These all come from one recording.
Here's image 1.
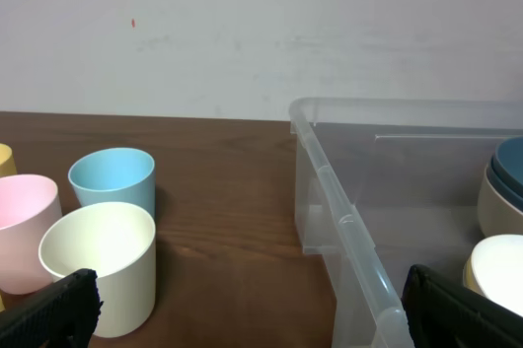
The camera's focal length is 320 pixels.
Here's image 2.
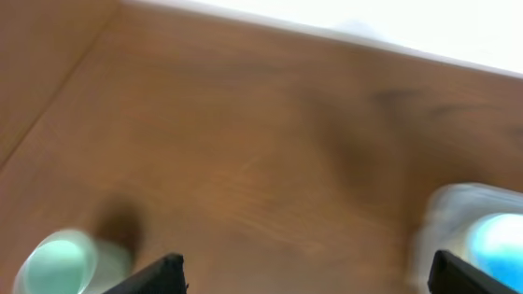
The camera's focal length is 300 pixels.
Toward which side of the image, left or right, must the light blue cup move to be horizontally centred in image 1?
Right.
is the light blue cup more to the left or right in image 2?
Right.
